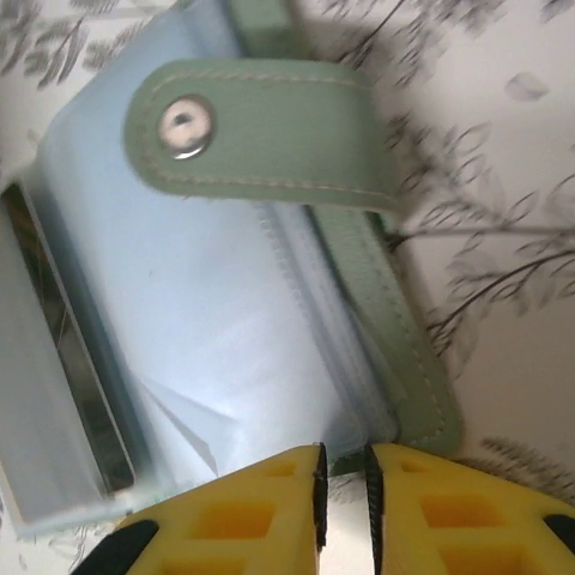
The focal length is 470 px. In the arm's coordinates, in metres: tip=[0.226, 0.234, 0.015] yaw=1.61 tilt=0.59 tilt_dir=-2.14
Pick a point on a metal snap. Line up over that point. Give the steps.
Metal snap: pixel (185, 126)
Where the gripper would land: (349, 465)
Gap right in the image: about -0.019 m
Gap up in the image: about 0.064 m
Image right, in the arm's axes = (cos(yaw), sin(yaw)) = (cos(1.61), sin(1.61)) = (-0.039, 0.999)
Image up, in the arm's axes = (-sin(yaw), cos(yaw)) = (-0.999, -0.039)
Move = gap right * image right + gap up * image up = -0.019 * (-0.039, 0.999) + 0.064 * (-0.999, -0.039) = (-0.063, -0.021) m
Target = tip + move = (0.226, 0.234) + (-0.063, -0.021) = (0.163, 0.213) m
Distance to move = sqrt((-0.063)^2 + (-0.021)^2) = 0.066 m
Lined up before the move (within 0.02 m)? 0.066 >= 0.02, so no
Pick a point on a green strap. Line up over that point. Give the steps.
Green strap: pixel (279, 133)
Where the gripper would land: (349, 465)
Gap right in the image: about -0.005 m
Gap up in the image: about 0.062 m
Image right, in the arm's axes = (cos(yaw), sin(yaw)) = (cos(1.61), sin(1.61)) = (-0.039, 0.999)
Image up, in the arm's axes = (-sin(yaw), cos(yaw)) = (-0.999, -0.039)
Move = gap right * image right + gap up * image up = -0.005 * (-0.039, 0.999) + 0.062 * (-0.999, -0.039) = (-0.062, -0.007) m
Target = tip + move = (0.226, 0.234) + (-0.062, -0.007) = (0.164, 0.227) m
Distance to move = sqrt((-0.062)^2 + (-0.007)^2) = 0.062 m
Lined up before the move (within 0.02 m)? 0.062 >= 0.02, so no
